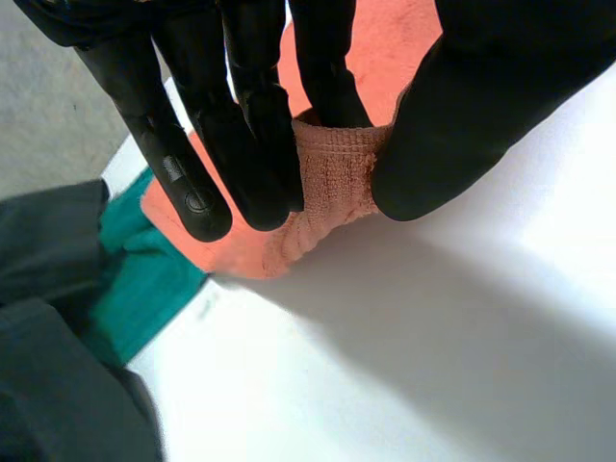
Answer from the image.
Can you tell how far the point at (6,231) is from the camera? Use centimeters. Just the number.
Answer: 39.9
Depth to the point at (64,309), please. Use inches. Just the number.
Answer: 15.7
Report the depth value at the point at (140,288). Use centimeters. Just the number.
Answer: 38.6
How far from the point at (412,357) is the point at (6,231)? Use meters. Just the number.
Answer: 0.434
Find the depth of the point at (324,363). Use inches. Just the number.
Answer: 8.6
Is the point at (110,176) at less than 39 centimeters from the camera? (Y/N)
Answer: N
